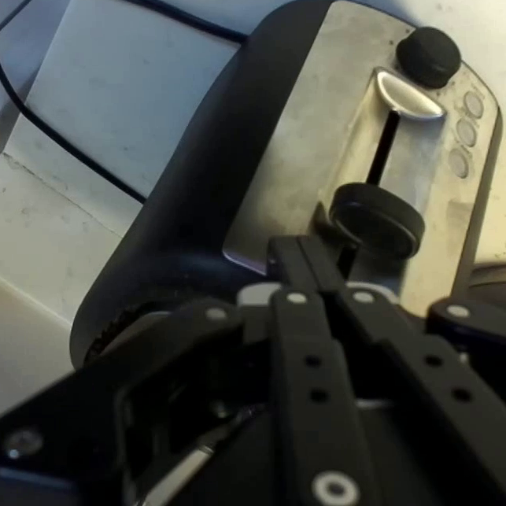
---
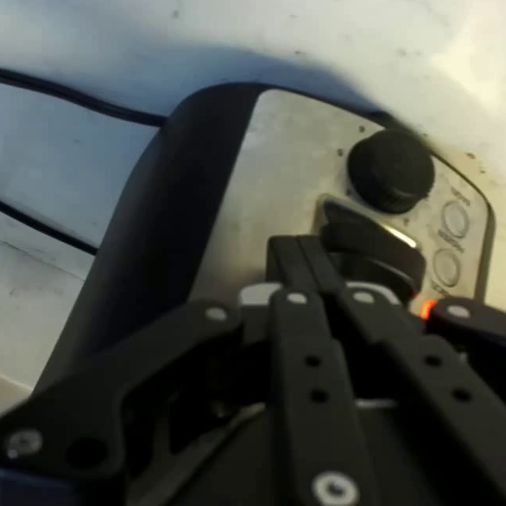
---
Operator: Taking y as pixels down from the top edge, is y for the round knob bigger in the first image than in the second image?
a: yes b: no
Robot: b
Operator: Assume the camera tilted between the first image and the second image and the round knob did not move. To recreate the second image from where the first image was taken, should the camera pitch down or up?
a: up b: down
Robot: a
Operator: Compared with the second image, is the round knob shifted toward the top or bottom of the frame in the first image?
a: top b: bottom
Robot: a
